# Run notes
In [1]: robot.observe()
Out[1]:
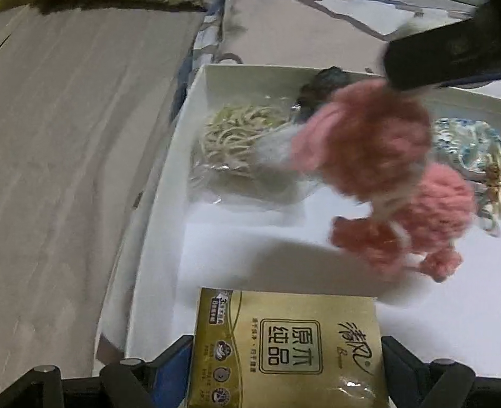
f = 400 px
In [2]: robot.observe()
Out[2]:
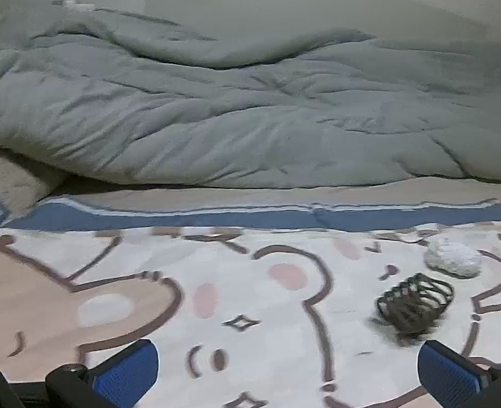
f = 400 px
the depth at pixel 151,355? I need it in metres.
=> The camera sees pixel 151,355 at a depth of 0.126 meters.
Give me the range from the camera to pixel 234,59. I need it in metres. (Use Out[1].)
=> Pixel 234,59 appears at a camera distance of 0.366 meters.
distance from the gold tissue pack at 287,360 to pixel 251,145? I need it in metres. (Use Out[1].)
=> Straight-line distance, the gold tissue pack at 287,360 to pixel 251,145: 0.169 meters.
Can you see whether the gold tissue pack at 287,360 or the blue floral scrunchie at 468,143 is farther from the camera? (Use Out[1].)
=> Measured from the camera, the farther of the gold tissue pack at 287,360 and the blue floral scrunchie at 468,143 is the blue floral scrunchie.
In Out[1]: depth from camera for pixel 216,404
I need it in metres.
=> Pixel 216,404 appears at a camera distance of 0.109 meters.
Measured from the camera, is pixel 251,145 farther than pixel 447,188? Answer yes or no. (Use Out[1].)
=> yes
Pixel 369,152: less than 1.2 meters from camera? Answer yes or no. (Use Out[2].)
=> yes
